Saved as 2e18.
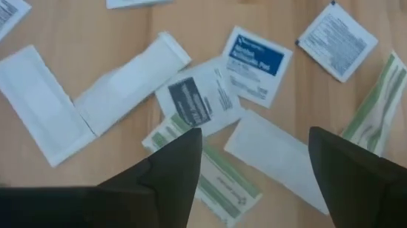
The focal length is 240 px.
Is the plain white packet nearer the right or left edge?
Left.
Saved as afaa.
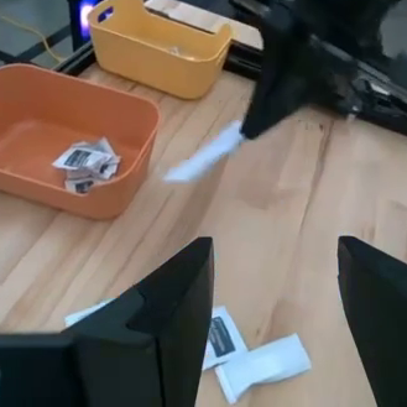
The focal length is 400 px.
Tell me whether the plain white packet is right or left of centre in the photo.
Right.
